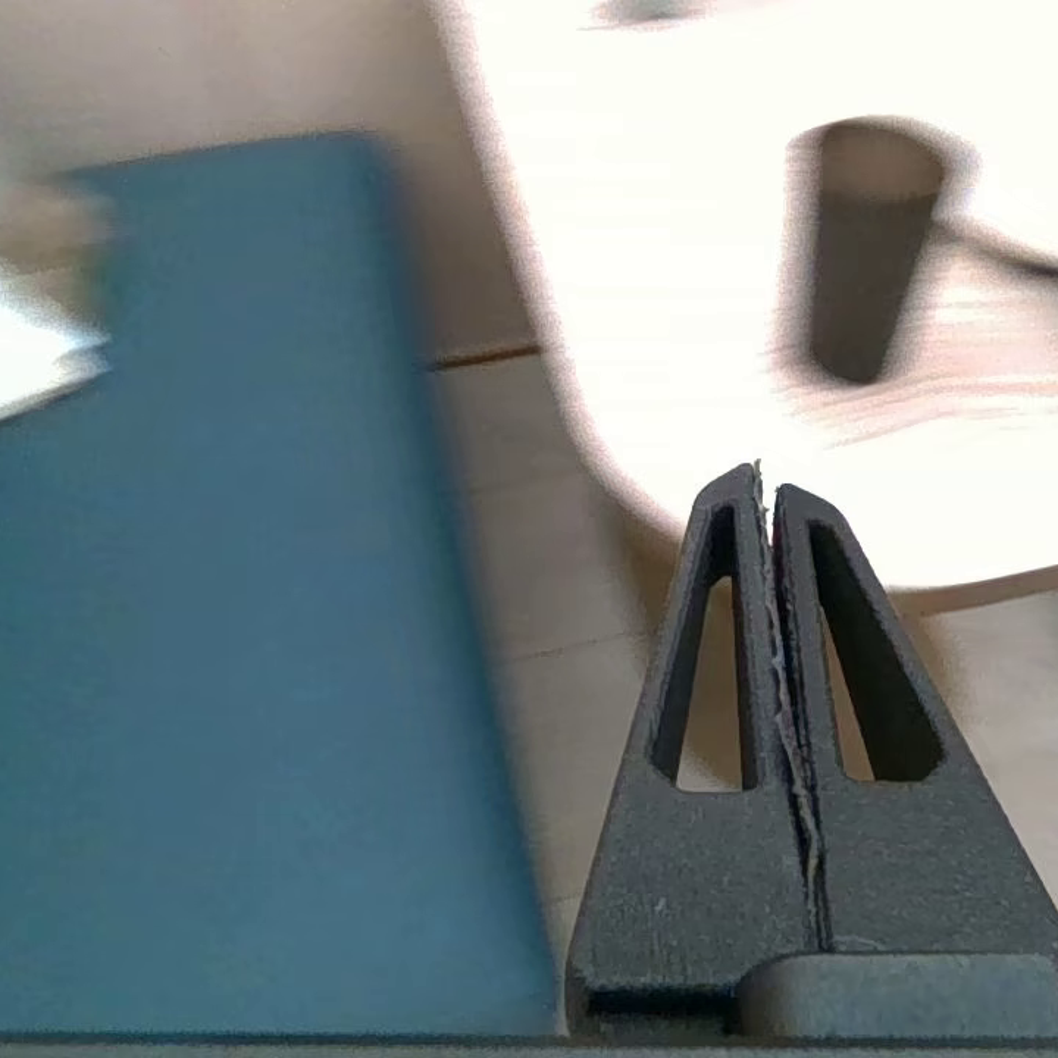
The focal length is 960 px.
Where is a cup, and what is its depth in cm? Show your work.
Pixel: (882, 166)
Edges: (875, 380), (879, 120)
Size in pixels = √((879 − 875)² + (380 − 120)²) = 260 px
Physical size ≈ 12.6 cm
Distance from the camera = focal length × physical size ÷ size in pixels = 960 × 12.6 ÷ 260 = 46.5 cm
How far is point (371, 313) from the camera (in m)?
1.014
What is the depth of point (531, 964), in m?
0.598
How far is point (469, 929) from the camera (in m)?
0.602
